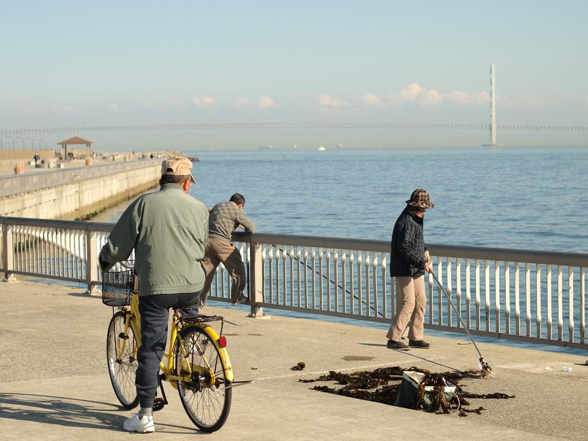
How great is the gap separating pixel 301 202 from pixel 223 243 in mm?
51272

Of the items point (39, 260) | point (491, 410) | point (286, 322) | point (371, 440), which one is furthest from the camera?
point (39, 260)

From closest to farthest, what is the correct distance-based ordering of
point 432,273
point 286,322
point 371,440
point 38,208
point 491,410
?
point 371,440 < point 491,410 < point 432,273 < point 286,322 < point 38,208

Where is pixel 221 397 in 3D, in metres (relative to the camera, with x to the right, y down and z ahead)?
(-0.43, 1.07, 4.57)

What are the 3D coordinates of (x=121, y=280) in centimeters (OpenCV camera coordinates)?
(-117, 41, 514)

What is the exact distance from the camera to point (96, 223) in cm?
1146

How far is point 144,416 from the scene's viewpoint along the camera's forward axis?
468 cm

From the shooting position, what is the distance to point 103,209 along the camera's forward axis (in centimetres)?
5031

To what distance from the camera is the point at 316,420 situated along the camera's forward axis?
16.3 ft

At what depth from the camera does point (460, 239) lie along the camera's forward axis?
35.3m

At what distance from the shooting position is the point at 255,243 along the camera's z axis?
32.3 ft

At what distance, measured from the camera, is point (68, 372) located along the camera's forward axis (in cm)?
646

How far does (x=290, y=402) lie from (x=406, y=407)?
0.83 metres

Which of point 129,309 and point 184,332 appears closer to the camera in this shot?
point 184,332

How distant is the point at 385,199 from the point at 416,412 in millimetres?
57099

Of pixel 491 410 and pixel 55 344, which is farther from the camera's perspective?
pixel 55 344

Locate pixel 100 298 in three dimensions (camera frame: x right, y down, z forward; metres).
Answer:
(-2.82, 1.14, 11.04)

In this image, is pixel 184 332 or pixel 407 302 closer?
pixel 184 332

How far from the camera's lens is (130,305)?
5.10 meters

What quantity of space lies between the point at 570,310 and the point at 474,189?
67480 mm

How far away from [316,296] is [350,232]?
68.5 feet

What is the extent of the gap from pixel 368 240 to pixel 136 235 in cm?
445

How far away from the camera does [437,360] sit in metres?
7.04
